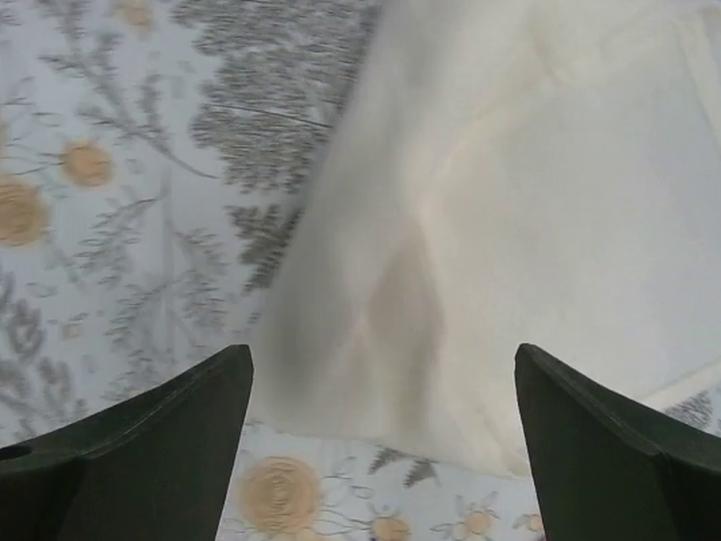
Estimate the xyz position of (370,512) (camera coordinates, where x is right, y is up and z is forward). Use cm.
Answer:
(0.5, -11.8, 25.3)

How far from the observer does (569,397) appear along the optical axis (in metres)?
0.101

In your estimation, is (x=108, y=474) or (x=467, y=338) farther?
(x=467, y=338)

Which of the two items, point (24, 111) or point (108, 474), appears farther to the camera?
point (24, 111)

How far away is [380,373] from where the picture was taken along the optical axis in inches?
9.74

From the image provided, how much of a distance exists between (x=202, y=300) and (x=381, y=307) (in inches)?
3.20

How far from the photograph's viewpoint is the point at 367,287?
241 mm

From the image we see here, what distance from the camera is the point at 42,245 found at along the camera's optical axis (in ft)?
0.784

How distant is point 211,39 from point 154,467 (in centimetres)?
19.9

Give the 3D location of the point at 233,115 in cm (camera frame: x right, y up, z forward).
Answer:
(-5.6, 6.8, 23.7)

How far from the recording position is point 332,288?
23.9 centimetres

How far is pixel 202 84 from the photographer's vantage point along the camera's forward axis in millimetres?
235

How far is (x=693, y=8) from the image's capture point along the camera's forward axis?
9.37 inches

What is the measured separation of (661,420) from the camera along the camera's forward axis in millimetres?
87

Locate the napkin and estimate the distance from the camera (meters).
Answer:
(561, 229), 0.244 meters

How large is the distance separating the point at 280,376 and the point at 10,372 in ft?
0.399

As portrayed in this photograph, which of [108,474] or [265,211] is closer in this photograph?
[108,474]

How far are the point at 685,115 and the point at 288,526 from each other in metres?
0.272
